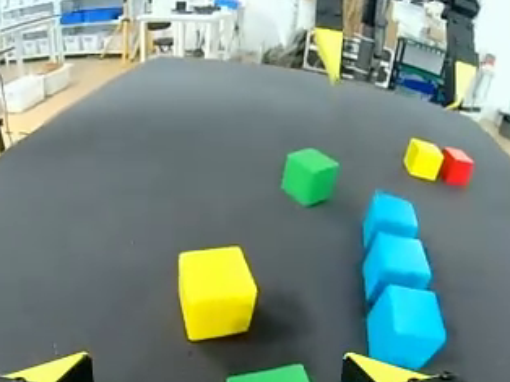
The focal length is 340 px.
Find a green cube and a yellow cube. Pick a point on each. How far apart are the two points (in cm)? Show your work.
Green cube: pixel (311, 173), depth ~ 23.5 cm
Yellow cube: pixel (216, 283), depth ~ 14.6 cm
Difference in the image plane ~ 9.1 cm
Depth difference = 23.5 - 14.6 = 8.9 cm
Straight-line distance = sqrt(difference in the image plane**2 + depth difference**2) = sqrt(9.1**2 + 8.9**2) = 12.7 cm
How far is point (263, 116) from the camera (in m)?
0.38
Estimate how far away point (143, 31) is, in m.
2.07
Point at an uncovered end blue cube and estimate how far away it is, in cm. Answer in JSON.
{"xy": [405, 322], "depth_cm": 13.7}
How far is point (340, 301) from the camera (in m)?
0.18
